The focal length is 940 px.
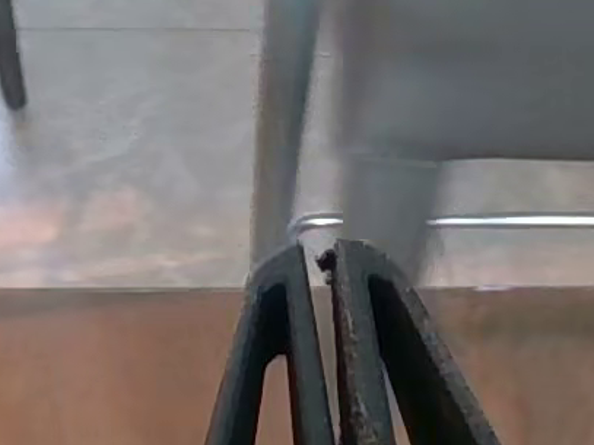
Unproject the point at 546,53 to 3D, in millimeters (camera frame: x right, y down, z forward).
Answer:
(91, -61, 352)

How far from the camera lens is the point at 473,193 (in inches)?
50.55

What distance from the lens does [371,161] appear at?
0.384 metres

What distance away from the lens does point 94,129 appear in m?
1.354

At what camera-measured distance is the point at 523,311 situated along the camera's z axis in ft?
3.670

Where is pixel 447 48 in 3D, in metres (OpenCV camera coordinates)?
(0.055, -0.062, 0.350)

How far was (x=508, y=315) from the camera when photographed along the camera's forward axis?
3.637 ft

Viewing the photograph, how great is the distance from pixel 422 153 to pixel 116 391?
682 millimetres

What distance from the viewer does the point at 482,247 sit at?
3.939 ft

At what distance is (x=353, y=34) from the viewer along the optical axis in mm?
352

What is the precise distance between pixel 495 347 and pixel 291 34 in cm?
47.5

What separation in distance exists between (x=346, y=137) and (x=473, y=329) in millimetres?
748

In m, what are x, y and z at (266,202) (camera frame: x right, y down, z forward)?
(-0.028, -0.018, 0.893)

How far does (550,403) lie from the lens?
1.008 metres

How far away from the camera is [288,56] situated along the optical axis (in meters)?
0.788
